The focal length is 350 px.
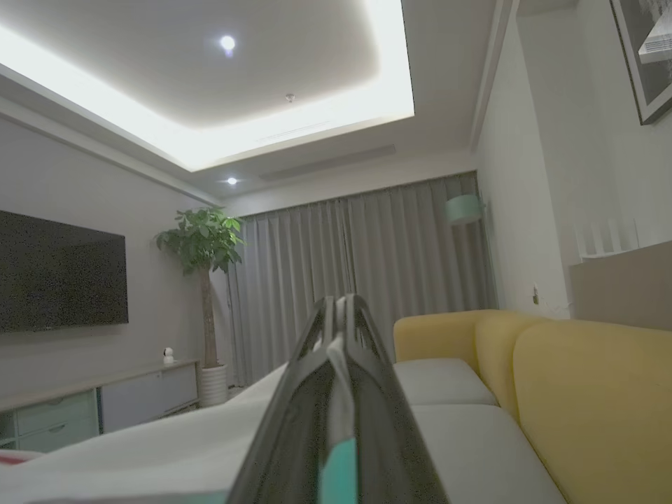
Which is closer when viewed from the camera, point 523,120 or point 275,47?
point 523,120

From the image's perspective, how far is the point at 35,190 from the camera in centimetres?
228.3

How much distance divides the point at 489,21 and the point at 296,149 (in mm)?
1892

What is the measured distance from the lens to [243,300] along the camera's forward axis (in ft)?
13.436

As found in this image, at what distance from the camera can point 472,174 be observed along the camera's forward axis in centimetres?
363.9

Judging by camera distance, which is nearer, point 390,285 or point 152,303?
point 152,303

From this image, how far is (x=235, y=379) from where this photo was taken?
394.0 cm

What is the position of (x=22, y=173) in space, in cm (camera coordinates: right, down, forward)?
(-204.0, -51.0, 222.7)

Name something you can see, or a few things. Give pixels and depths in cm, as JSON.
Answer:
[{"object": "yellow sofa", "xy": [624, 392], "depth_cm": 54.5}]

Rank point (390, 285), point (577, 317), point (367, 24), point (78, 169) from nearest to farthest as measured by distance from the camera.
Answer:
point (577, 317) < point (367, 24) < point (78, 169) < point (390, 285)

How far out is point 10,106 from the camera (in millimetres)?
2210

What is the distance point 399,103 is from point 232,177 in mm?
1945

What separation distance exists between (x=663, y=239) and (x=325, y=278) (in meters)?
2.963

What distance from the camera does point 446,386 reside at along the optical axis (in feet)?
5.463

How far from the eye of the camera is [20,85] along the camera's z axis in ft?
6.974

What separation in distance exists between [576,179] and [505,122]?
86.0 centimetres

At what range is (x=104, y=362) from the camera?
2.476 meters

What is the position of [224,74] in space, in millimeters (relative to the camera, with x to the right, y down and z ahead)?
(-791, -1253, 2534)
